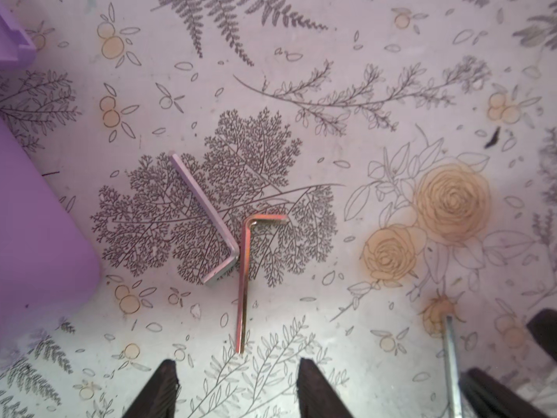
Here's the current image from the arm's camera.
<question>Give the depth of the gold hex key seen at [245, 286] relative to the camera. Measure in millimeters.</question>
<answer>137 mm</answer>
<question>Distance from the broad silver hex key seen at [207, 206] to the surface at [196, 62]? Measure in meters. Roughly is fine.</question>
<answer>0.07 m</answer>
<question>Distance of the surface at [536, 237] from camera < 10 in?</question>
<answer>yes</answer>
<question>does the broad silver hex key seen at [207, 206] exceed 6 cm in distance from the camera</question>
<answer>yes</answer>
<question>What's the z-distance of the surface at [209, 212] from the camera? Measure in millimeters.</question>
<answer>134 mm</answer>
